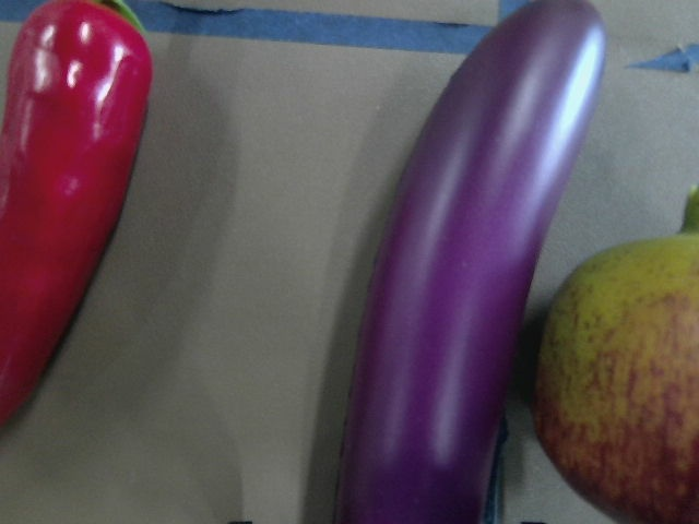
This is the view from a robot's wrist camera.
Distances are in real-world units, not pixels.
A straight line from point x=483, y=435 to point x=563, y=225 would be 2.9 inches long.
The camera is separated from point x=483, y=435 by 5.1 inches.
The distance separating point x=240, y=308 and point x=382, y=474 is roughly 2.6 inches.
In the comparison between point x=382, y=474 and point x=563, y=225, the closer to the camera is point x=382, y=474.
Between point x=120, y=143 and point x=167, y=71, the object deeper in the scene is point x=167, y=71.
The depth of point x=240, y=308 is 6.3 inches.
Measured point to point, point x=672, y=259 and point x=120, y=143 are 5.5 inches apart.
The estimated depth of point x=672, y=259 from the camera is 4.3 inches.
